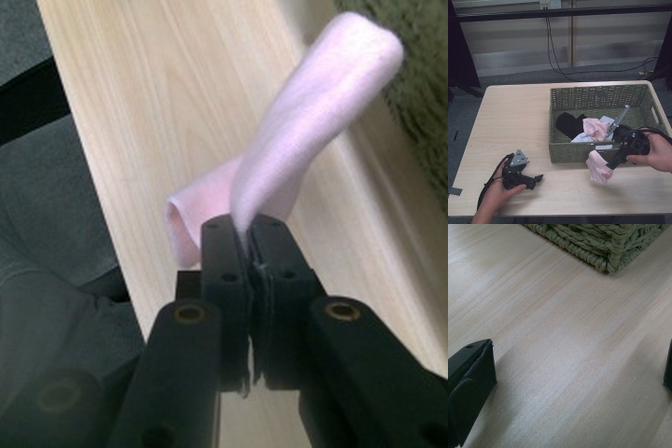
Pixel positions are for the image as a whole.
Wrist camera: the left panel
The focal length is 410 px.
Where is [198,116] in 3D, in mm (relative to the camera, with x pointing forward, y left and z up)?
(236, 15, 63)

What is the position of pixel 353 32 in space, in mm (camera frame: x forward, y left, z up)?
(94, -30, 44)

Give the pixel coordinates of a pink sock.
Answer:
(296,120)

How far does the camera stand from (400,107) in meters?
0.19

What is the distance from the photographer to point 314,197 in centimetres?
21.5

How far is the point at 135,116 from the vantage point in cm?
24.7

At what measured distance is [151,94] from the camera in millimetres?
245

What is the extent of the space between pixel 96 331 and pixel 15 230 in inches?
4.65

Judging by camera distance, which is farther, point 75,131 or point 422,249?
point 75,131

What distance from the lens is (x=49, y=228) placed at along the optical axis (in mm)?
362

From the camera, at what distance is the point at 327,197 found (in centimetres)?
21.3

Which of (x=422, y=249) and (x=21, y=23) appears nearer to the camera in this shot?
(x=422, y=249)

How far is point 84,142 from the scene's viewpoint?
0.840 feet

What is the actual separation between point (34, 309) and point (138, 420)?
33.9cm

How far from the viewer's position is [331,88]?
9.7 centimetres

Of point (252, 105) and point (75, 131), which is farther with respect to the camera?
point (75, 131)

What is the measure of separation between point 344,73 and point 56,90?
457 millimetres

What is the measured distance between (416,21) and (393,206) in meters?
0.09
